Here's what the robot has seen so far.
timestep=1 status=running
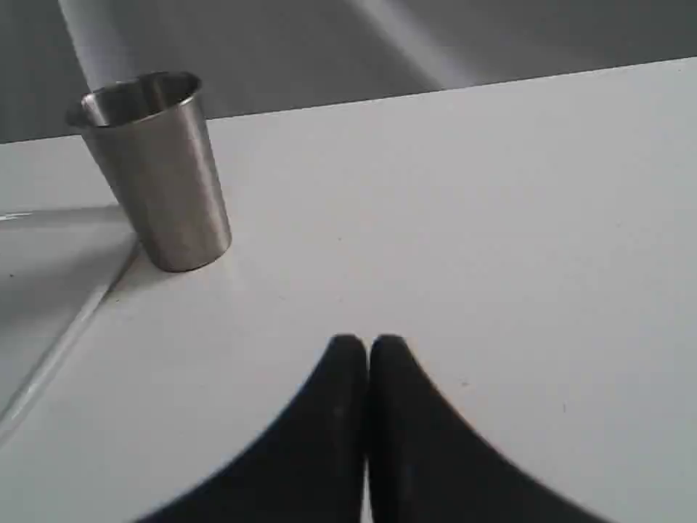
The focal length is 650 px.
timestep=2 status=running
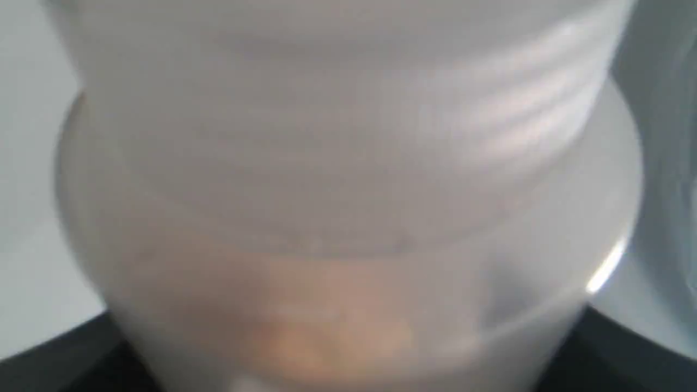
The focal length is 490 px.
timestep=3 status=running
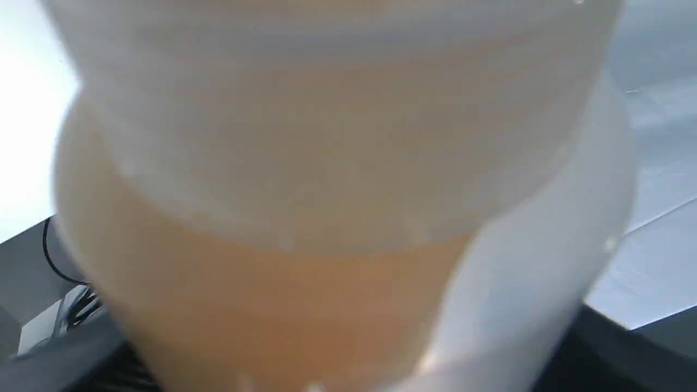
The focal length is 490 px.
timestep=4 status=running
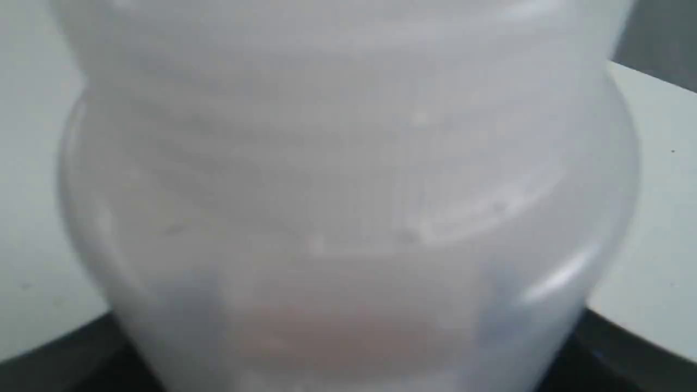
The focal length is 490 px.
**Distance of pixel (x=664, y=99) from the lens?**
30.9 centimeters.

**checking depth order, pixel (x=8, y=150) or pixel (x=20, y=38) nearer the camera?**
Pixel (x=8, y=150).

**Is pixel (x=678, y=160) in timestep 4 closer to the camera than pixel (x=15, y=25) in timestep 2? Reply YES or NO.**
NO.

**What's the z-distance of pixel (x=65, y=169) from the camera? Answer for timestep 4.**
27.4 centimeters.

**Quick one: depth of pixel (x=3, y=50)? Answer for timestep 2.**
22.8 centimeters.

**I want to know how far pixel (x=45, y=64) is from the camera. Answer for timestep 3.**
33.0 centimeters.

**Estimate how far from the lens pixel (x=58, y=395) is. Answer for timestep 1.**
38.2 centimeters.

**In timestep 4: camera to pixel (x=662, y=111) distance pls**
30.3 centimeters.

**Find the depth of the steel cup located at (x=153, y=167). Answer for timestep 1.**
41.3 centimeters.

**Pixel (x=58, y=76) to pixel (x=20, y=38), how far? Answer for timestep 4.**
5.8 centimeters.

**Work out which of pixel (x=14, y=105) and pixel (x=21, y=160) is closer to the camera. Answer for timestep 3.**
Pixel (x=14, y=105).

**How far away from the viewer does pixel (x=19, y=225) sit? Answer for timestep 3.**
46.1 centimeters.

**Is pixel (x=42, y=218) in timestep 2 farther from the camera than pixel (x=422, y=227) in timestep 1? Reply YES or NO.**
NO.

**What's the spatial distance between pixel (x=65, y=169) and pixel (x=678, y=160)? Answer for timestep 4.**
34.6 centimeters.

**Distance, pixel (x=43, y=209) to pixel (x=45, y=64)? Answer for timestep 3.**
20.2 centimeters.

